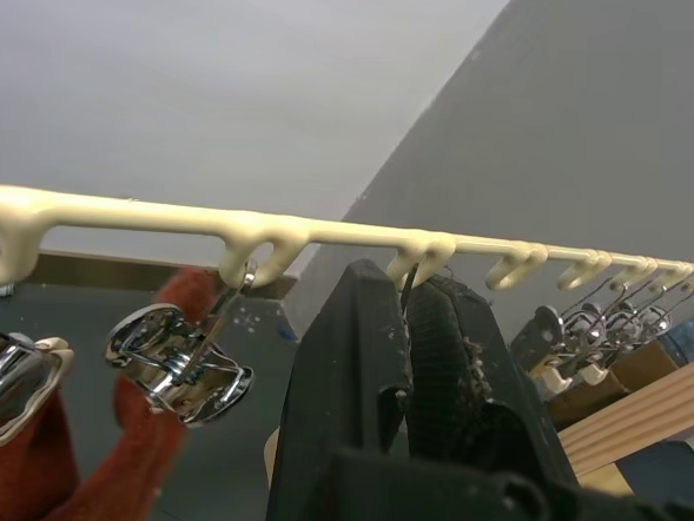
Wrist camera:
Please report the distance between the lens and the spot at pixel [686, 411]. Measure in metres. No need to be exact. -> about 0.37 metres
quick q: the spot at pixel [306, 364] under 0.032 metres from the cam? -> no
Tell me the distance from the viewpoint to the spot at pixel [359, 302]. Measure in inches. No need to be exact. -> about 3 inches
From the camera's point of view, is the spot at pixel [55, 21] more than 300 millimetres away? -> yes
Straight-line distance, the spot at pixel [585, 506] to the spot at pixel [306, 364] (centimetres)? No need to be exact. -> about 4 centimetres
